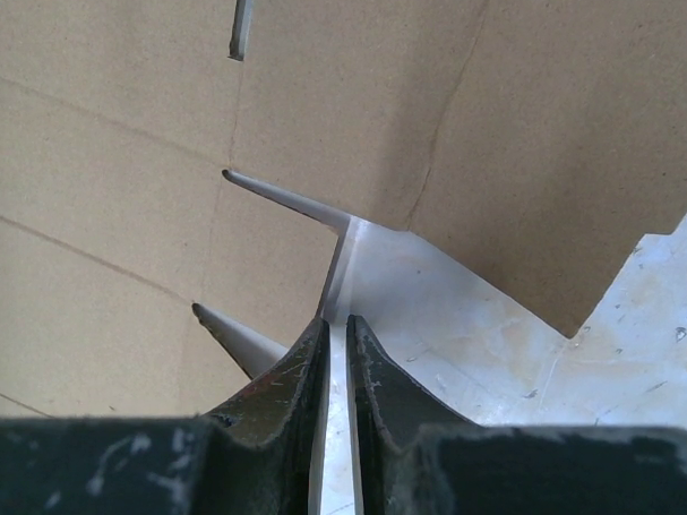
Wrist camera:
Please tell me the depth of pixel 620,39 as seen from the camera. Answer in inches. 4.0 inches
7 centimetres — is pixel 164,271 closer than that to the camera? no
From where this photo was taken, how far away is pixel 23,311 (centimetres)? 18.7 centimetres
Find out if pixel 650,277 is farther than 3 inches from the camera yes
